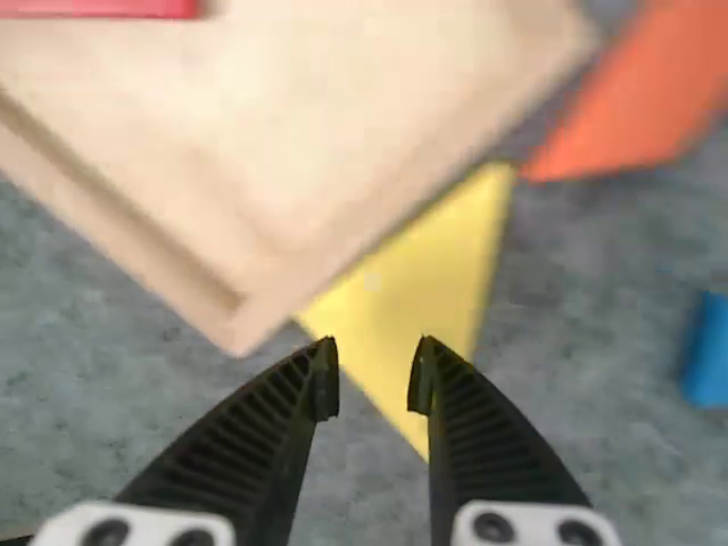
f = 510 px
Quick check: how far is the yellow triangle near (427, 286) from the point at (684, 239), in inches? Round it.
3 inches
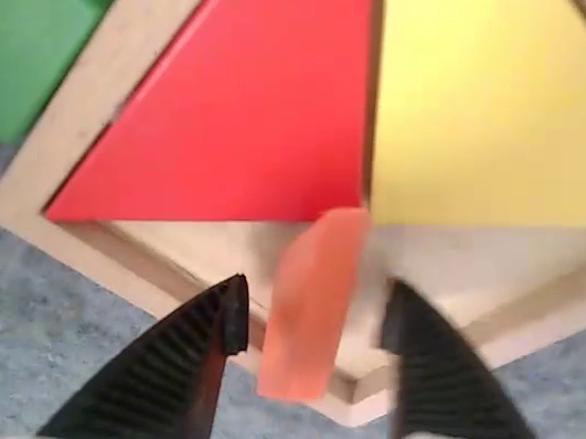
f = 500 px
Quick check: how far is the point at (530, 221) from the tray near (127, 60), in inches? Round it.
3 inches
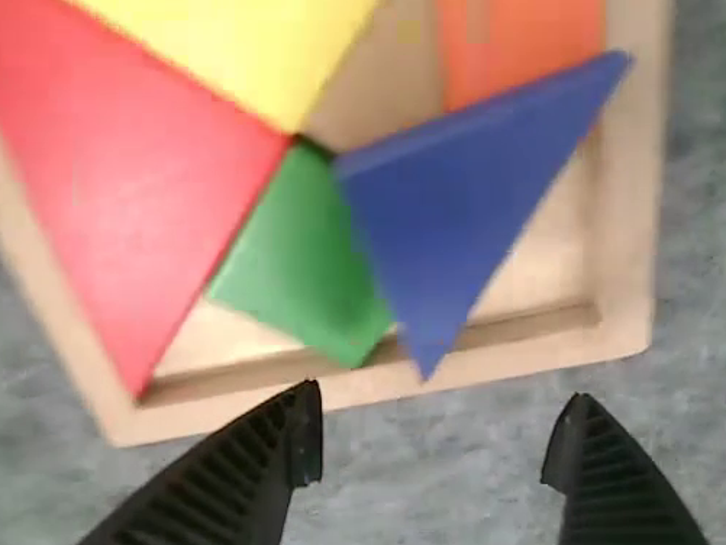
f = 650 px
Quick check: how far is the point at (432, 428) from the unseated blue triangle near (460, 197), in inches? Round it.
3 inches
